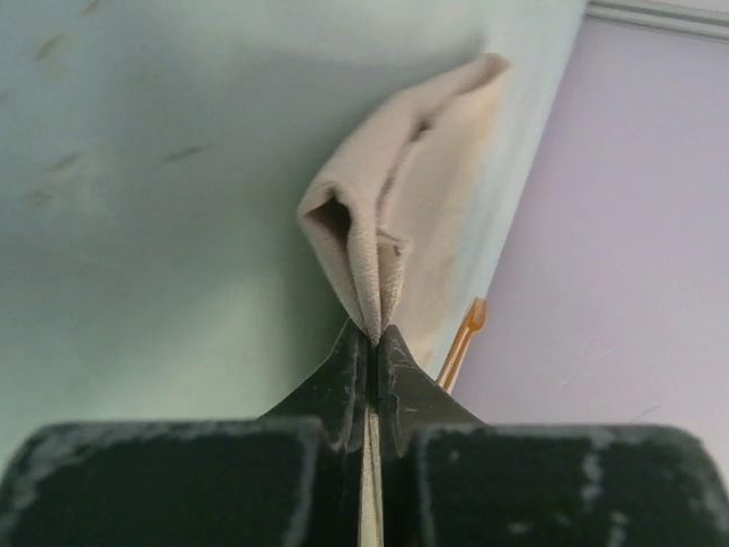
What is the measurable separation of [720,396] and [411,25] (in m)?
0.777

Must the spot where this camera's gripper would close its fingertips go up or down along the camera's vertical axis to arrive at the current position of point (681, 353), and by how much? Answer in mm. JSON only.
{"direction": "down", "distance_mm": 104}

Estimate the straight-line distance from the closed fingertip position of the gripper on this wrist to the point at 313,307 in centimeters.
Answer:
5.9

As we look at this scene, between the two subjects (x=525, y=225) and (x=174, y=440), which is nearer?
(x=174, y=440)

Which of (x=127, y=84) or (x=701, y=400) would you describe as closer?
(x=127, y=84)

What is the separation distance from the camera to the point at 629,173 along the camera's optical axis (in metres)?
0.752

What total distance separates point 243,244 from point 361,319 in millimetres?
41

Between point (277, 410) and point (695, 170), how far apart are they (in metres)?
0.838

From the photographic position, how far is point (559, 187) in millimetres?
789

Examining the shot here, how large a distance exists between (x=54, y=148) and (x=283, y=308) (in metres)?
0.103

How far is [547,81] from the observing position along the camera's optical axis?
0.616m

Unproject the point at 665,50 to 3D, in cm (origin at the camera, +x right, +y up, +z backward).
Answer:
(46.4, 34.4, -73.3)

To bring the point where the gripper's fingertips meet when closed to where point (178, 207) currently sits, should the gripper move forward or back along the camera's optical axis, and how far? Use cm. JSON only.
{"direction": "back", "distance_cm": 3.4}

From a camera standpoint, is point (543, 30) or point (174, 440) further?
point (543, 30)

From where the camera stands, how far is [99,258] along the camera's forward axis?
10.1 centimetres

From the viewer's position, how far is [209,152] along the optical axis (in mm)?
118

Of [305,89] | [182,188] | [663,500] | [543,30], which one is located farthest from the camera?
[543,30]

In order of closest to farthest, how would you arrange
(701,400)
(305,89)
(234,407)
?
(305,89)
(234,407)
(701,400)

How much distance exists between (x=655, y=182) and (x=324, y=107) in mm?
748

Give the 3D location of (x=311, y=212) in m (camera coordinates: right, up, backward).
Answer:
(-0.015, 0.017, -0.141)

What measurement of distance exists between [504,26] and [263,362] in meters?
0.285

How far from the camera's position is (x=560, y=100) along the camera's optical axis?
2.584ft

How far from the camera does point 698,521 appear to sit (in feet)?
0.097

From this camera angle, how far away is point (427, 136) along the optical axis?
19.9cm

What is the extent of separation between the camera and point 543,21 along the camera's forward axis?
457mm

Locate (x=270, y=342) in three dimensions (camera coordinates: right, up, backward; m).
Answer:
(-0.034, -0.025, -0.179)

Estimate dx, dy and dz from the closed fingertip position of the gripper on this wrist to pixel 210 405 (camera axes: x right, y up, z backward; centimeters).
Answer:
(-5.3, -2.3, -0.7)
